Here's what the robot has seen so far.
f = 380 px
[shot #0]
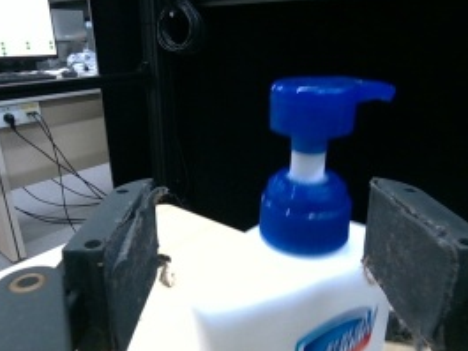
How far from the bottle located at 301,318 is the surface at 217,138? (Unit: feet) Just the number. 4.2
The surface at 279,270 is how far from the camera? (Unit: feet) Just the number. 0.5
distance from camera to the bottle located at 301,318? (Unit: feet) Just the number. 0.5
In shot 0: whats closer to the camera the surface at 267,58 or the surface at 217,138 surface at 267,58
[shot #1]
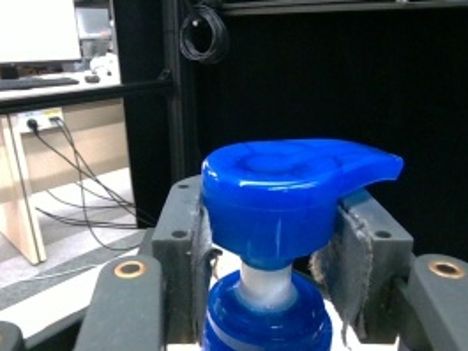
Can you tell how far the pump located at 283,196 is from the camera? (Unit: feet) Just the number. 0.3
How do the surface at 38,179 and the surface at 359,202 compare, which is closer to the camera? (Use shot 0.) surface at 359,202
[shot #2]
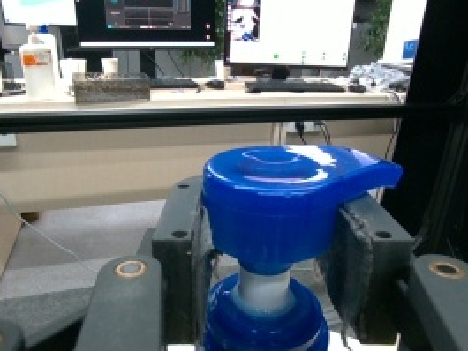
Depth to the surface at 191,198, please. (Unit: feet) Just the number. 0.3
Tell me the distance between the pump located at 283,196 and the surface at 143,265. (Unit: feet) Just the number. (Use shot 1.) 0.1
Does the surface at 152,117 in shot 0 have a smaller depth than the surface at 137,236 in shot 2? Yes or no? Yes.
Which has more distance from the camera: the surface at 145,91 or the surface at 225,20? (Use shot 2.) surface at 225,20
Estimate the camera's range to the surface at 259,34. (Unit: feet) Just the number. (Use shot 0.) 3.9
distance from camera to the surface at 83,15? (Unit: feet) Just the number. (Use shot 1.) 19.4
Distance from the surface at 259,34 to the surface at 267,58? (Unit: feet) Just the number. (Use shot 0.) 0.3
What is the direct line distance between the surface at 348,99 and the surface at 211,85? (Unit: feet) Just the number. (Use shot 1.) 1.7
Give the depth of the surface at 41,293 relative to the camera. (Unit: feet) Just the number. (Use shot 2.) 5.0
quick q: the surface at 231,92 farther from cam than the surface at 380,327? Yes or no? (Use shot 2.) Yes.
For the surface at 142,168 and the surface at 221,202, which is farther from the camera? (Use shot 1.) surface at 142,168
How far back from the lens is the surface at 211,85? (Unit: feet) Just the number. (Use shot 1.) 4.5
